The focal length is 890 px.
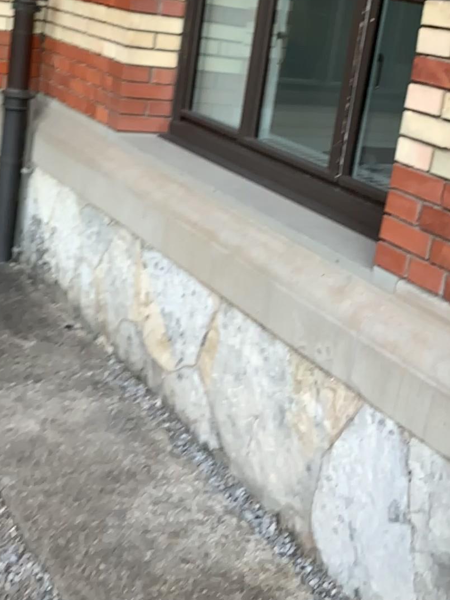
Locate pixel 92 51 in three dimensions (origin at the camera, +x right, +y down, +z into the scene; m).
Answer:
(-0.61, -1.13, 3.99)

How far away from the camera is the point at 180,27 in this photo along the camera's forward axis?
359cm

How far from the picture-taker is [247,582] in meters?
2.40

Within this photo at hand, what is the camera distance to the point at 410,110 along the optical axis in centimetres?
219

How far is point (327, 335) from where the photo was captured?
2.42 m

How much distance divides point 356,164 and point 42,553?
1.48 meters

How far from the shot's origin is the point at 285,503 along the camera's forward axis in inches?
106

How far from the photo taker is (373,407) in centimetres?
229

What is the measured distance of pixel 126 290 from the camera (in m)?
3.55

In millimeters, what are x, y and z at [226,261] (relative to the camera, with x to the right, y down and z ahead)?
(6, -126, 2877)

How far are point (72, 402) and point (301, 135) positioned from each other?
1.25 metres

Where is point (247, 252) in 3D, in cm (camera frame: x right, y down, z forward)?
(7, -15, 279)

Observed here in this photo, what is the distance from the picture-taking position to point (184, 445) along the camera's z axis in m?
3.01

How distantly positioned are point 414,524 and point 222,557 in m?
0.57

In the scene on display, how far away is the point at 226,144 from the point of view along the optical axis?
3.47 meters
